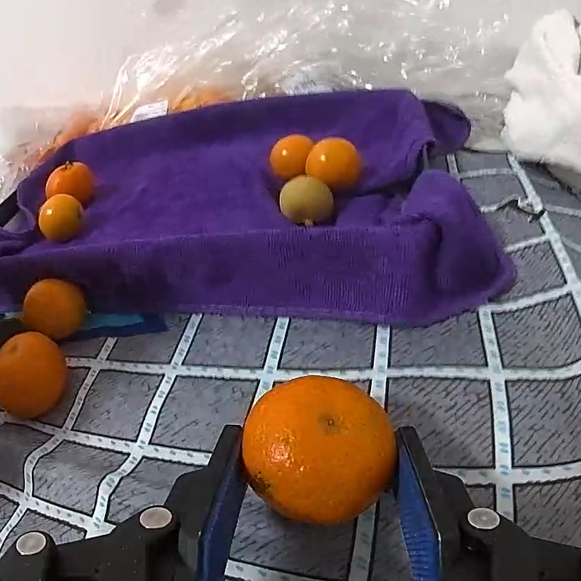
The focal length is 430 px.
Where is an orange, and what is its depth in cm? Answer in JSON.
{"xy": [320, 449], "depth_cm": 10.0}
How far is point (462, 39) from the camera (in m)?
0.324
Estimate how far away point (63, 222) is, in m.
0.247
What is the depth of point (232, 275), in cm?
17.7
